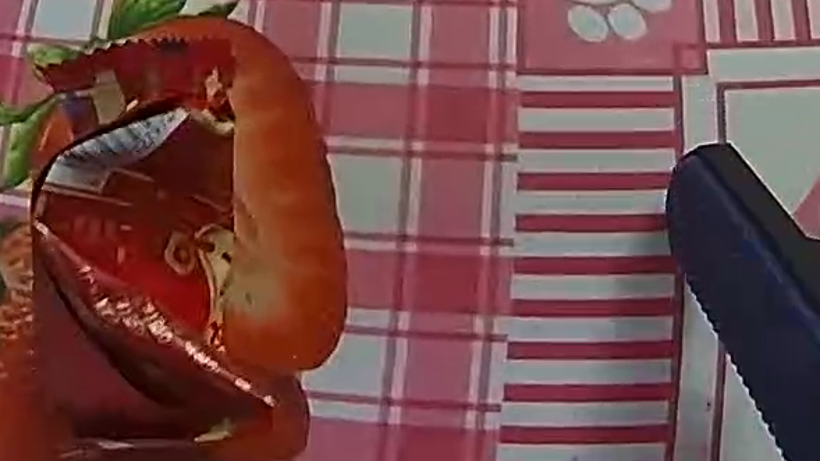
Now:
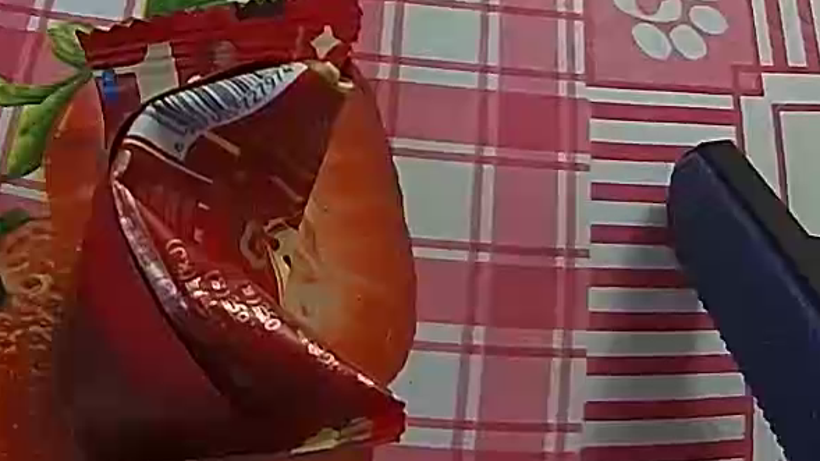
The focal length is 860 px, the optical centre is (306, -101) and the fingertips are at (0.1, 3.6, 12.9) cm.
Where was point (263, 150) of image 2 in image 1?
[181, 172]
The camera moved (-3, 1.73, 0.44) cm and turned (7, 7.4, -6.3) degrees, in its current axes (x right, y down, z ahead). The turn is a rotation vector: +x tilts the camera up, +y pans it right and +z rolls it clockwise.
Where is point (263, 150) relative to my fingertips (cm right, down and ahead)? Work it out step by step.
Match in image 1: (181, 172)
Lens distortion: small
With the camera's turn undone = (181, 172) rotated by (-7, -7.4, 6.3) degrees = (18, 280)
Parallax in x = 18 - 263 = -245 px
Pixels from centre = 18 - 306 = -288 px
Depth = (focal length * move right - pixels from centre * move ahead) / parallax = (860 * (-3) - (-288) * 0.44) / (-245) = (-2580 - (-126.72)) / (-245) = -2453.28 / (-245) = 10.0 cm
Right of the camera = (x - centre x) * depth / focal length = (263 - 306) * 10.0 / 860 = -0.5 cm
Down from the camera = (y - centre y) * depth / focal length = (150 - (-101)) * 10.0 / 860 = 2.9 cm
Offset = (right, down, depth) - fingertips = (-0.5, 2.9, 10.0) - (0.1, 3.6, 12.9) = (-0.6, -0.7, -2.9) cm
Between the fingers? maybe
